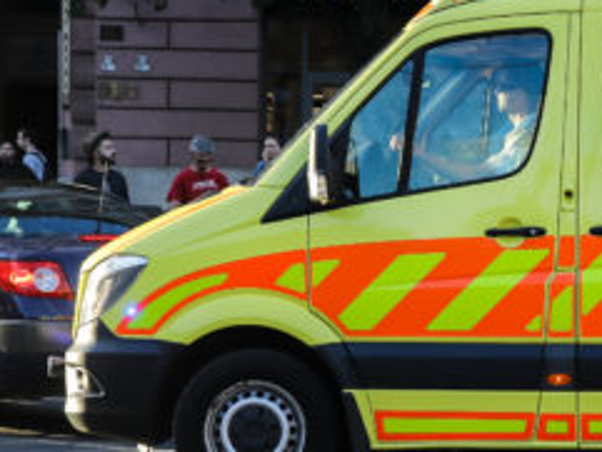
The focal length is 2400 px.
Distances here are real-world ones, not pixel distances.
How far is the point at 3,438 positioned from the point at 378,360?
371 centimetres

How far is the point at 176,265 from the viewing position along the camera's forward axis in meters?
10.0

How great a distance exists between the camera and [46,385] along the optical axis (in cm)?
1271

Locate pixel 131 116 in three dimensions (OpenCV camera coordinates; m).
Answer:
(-2.04, -1.32, 28.89)

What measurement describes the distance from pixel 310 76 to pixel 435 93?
19371 millimetres

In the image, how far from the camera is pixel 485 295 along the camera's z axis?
969cm

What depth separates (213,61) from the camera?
28797 mm

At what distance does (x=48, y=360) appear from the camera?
12.6 meters

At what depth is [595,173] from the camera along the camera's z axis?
9.58 meters

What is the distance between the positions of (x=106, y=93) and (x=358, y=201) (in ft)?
63.3

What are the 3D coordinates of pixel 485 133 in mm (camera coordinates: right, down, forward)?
(751, -375, 9733)

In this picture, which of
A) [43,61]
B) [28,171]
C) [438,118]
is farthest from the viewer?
[43,61]

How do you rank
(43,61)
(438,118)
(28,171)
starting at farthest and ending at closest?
(43,61) > (28,171) > (438,118)

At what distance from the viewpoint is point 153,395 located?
10.1m

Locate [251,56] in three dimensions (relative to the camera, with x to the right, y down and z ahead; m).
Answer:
(-0.60, -2.04, 28.80)

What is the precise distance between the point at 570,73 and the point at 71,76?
20460mm

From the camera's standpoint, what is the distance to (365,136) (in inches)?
390

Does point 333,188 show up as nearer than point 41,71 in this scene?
Yes

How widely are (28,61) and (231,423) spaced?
2221 cm

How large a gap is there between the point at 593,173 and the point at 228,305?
1.60 m

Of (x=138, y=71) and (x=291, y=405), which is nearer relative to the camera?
(x=291, y=405)

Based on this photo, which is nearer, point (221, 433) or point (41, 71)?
point (221, 433)

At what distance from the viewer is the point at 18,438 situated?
1296cm
